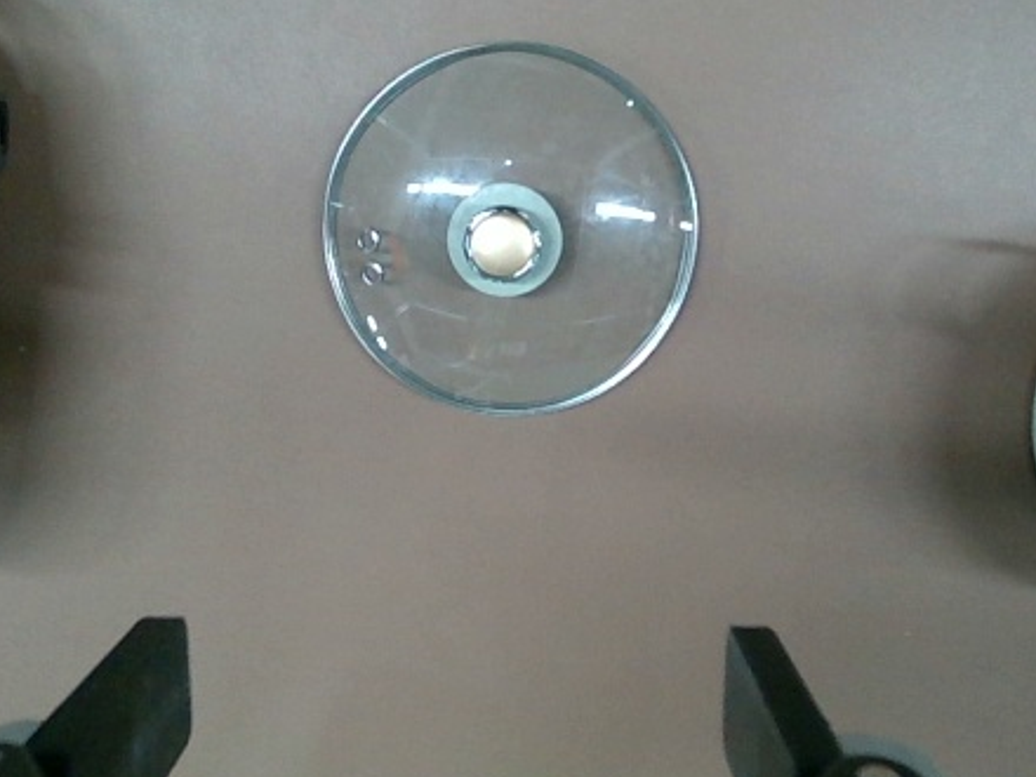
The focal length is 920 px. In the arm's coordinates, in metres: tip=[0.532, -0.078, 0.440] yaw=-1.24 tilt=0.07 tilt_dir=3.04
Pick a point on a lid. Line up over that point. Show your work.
Lid: at (512, 196)
Spot straight below the gripper: (521, 320)
Error right in the image ≈ -0.004 m
Error up in the image ≈ 0.082 m
Image right, in the arm's axes = (cos(yaw), sin(yaw)) = (cos(-1.24), sin(-1.24)) = (0.325, -0.946)
Image up, in the arm's axes = (-sin(yaw), cos(yaw)) = (0.946, 0.325)
Move = error right · image right + error up · image up = -0.004 · (0.325, -0.946) + 0.082 · (0.946, 0.325) = (0.076, 0.030) m
Goal = tip + move = (0.532, -0.078) + (0.076, 0.030) = (0.608, -0.048) m
Length of the move = √(0.076² + 0.030²) = 0.082 m
Already lined up (within 0.02 m)? 0.082 ≥ 0.02, so no
